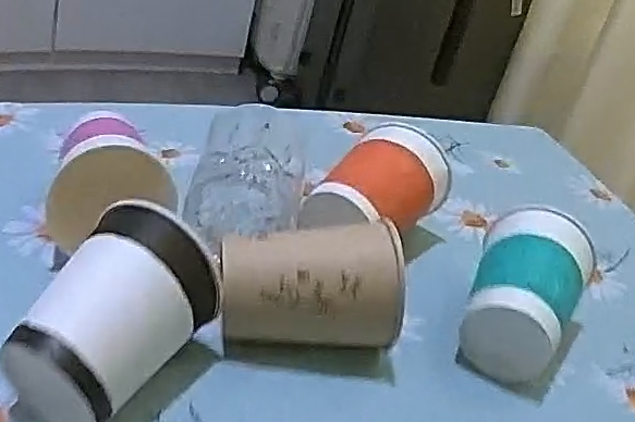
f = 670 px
Query: left or right: which way does the brown cup at pixel (309,286) go to reach the teal-banded cup at pixel (525,293)?
Result: Right.
Query: Horizontally in the photo, is the path from the pink-banded cup at pixel (102,181) to the orange-banded cup at pixel (383,181) to the right or to the left?
Result: Right.
Query: Does the teal-banded cup at pixel (525,293) span less than 5 inches in width? (yes/no)
Result: Yes.
Query: Image-space vertical direction needed to move the teal-banded cup at pixel (525,293) onto the orange-banded cup at pixel (383,181): up or down?
Result: Up.
Query: So the gripper opens to 1.4 inches. Is the brown cup at pixel (309,286) too wide for it? (yes/no)
Result: Yes.
Query: Should the orange-banded cup at pixel (383,181) go down or up in the frame in order to reach the brown cup at pixel (309,286)?
Result: Down.
